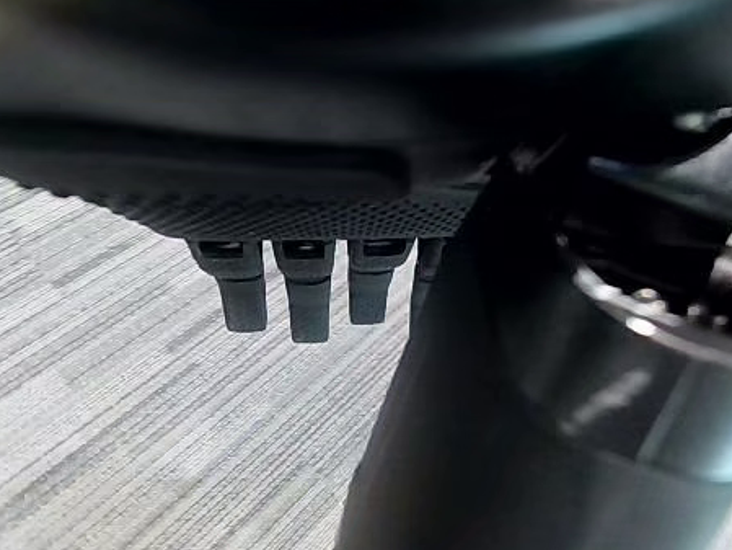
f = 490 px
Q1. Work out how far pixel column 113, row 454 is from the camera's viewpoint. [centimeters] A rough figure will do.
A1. approx. 51 cm

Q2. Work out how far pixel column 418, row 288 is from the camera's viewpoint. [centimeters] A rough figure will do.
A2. approx. 16 cm

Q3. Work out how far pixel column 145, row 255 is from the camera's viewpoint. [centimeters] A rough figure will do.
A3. approx. 59 cm

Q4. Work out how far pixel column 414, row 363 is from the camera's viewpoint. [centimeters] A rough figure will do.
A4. approx. 6 cm

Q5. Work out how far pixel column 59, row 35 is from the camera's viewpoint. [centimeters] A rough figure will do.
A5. approx. 5 cm

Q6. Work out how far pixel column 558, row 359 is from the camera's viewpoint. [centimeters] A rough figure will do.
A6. approx. 5 cm

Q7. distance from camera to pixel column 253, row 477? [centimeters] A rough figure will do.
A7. approx. 55 cm

